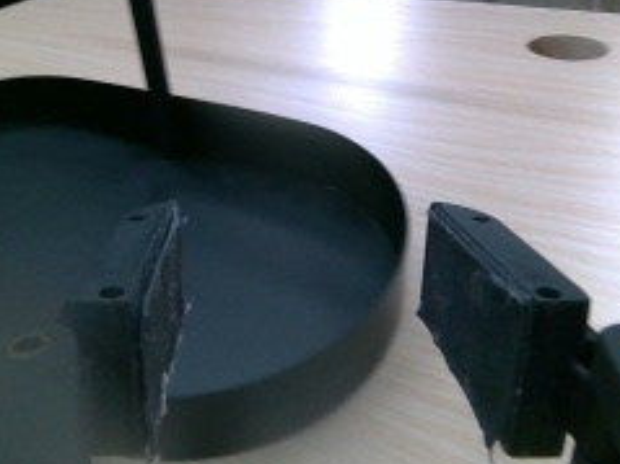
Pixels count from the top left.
Q: From where this photo was taken, how far away is point (361, 58)? No need to be exact. Spell it out.
A: three hundred ninety-seven millimetres
Q: Tell me the distance from the viewpoint to point (533, 260). No need to be exact. Spell it out.
A: eighty-three millimetres
Q: How far from the camera would you say point (483, 86) is? No need to be exact. Spell it out.
A: three hundred fifty-one millimetres
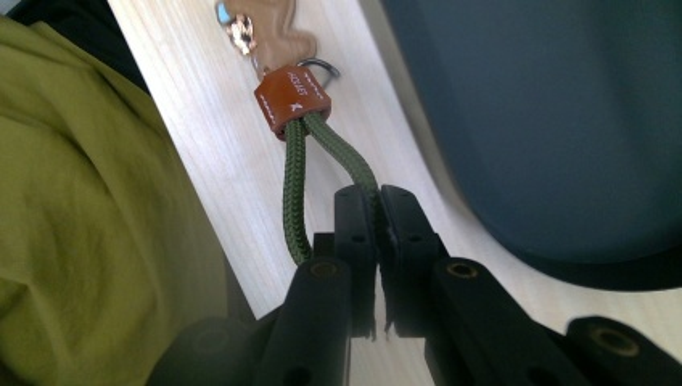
Q: From where this photo was taken, how far away is point (423, 155)? No need to be exact. Spell it out.
A: one hundred eighty-seven millimetres
Q: Tell me the distance from the viewpoint to point (512, 86). No need to be exact. Spell it out.
A: one hundred sixty-nine millimetres
Q: How far from the camera would you say point (55, 346) is? No need to be exact. Spell it out.
A: two hundred fifty-one millimetres
